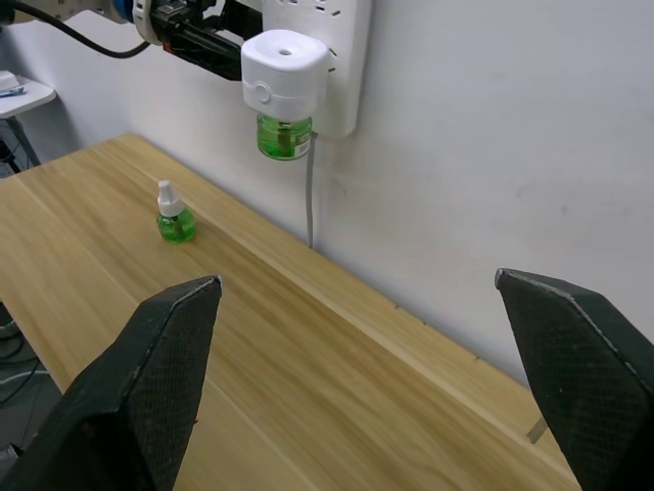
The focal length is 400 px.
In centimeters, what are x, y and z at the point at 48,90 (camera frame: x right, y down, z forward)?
(-61.5, -33.1, 86.0)

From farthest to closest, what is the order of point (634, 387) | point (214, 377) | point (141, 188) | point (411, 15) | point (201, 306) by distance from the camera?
point (141, 188), point (214, 377), point (411, 15), point (201, 306), point (634, 387)

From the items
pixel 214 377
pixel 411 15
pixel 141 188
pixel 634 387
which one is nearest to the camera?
pixel 634 387

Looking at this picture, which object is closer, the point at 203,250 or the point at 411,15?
the point at 411,15

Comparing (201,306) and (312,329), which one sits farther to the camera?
(312,329)

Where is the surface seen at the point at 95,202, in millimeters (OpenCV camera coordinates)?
(-354, -60, 598)

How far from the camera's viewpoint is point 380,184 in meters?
0.410

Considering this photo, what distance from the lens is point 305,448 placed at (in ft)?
1.141

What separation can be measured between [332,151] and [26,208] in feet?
1.612

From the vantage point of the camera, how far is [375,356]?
16.21 inches

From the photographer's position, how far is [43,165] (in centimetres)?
66.7

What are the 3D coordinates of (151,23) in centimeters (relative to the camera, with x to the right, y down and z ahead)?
(-13.8, -17.0, 30.7)

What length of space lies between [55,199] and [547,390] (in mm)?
705

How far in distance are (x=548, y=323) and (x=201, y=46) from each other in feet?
1.025

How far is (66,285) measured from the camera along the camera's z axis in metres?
0.482

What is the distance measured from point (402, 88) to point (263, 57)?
12.3 cm

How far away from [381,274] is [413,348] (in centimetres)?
10.8

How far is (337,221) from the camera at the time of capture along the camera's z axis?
0.491 meters

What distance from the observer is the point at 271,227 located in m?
0.550

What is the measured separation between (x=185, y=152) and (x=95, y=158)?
181 millimetres

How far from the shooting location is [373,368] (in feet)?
1.319

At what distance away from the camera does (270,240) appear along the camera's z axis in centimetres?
53.1

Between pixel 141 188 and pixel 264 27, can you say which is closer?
pixel 264 27
